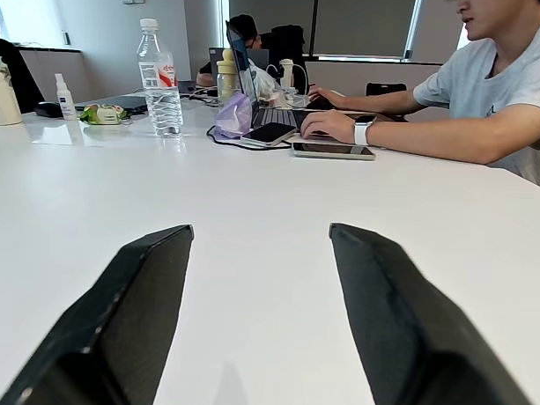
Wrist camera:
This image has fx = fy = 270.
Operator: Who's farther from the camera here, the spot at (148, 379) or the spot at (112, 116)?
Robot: the spot at (112, 116)
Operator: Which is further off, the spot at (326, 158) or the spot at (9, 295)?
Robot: the spot at (326, 158)
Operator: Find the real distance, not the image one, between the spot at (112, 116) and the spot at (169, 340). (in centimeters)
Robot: roughly 79.4 cm
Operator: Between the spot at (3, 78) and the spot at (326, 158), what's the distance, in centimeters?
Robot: roughly 79.8 cm
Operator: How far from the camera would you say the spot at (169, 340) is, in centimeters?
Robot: roughly 8.0 cm
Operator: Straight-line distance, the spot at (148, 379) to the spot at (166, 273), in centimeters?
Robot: roughly 2.7 cm
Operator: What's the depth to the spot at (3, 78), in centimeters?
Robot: roughly 63.8 cm
